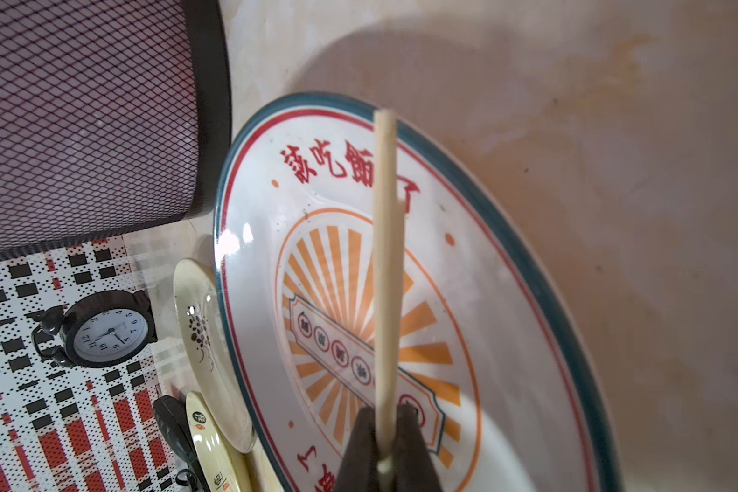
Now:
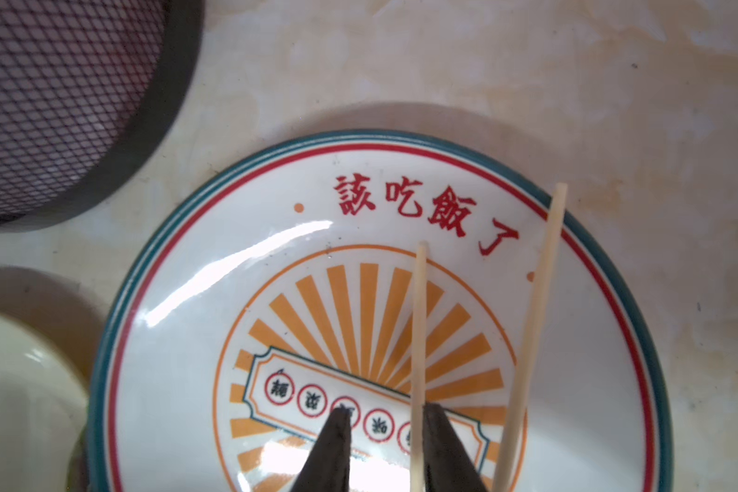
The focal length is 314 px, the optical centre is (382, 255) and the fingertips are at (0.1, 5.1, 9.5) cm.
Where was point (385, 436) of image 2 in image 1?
[366, 380]
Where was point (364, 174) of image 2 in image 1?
[293, 144]
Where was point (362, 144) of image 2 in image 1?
[278, 117]
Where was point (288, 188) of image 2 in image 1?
[260, 169]
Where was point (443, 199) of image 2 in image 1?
[351, 155]
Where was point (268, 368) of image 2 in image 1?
[297, 309]
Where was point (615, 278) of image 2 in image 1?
[513, 242]
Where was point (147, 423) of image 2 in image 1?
[250, 335]
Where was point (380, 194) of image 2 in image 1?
[313, 160]
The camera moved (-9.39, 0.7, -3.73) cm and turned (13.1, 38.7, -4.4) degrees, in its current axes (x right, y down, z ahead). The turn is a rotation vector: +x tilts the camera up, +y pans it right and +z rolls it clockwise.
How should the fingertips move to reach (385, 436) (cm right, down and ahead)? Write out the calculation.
In image 1: (366, 380)
Lens distortion: small
Corrected for the turn = (366, 380) rotated by (-13.1, -38.7, 4.4) degrees = (51, 535)
Shift in x = 51 - 385 = -334 px
Pixels from centre = 51 - 382 = -331 px
Depth = (focal length × move right - pixels from centre × move ahead) / shift = (314 × (-9.39) - (-331) × (-3.73)) / (-334) = (-2948.46 - 1234.63) / (-334) = -4183.09 / (-334) = 12.5 cm
Right of the camera ≈ 0.1 cm
Down from the camera ≈ 6.7 cm
Offset = (right, down, depth) - fingertips = (0.1, 6.7, 12.5) - (0.1, 5.1, 9.5) = (0.0, 1.6, 3.0) cm
Would closing now pinch that exact spot? no
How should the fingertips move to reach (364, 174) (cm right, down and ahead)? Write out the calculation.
In image 1: (293, 144)
Lens distortion: small
Corrected for the turn = (293, 144) rotated by (-13.1, -38.7, 4.4) degrees = (-18, 161)
Shift in x = -18 - 364 = -382 px
Pixels from centre = -18 - 382 = -400 px
Depth = (focal length × move right - pixels from centre × move ahead) / shift = (314 × (-9.39) - (-400) × (-3.73)) / (-382) = (-2948.46 - 1492) / (-382) = -4440.46 / (-382) = 11.6 cm
Right of the camera ≈ -0.7 cm
Down from the camera ≈ -2.8 cm
Offset = (right, down, depth) - fingertips = (-0.7, -2.8, 11.6) - (0.1, 5.1, 9.5) = (-0.8, -7.9, 2.1) cm
Would closing now pinch that exact spot? no
